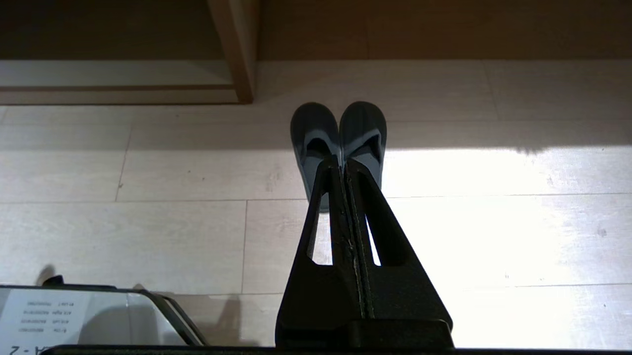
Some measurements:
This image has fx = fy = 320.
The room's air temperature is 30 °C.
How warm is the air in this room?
30 °C
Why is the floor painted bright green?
The floor isn't green; it is a pale, whitish colour.
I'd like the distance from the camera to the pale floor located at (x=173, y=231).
About 68.7 centimeters.
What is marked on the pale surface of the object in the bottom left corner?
It has several short lines of small dark printed text.
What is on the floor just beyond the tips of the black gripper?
a pair of dark flip-flops
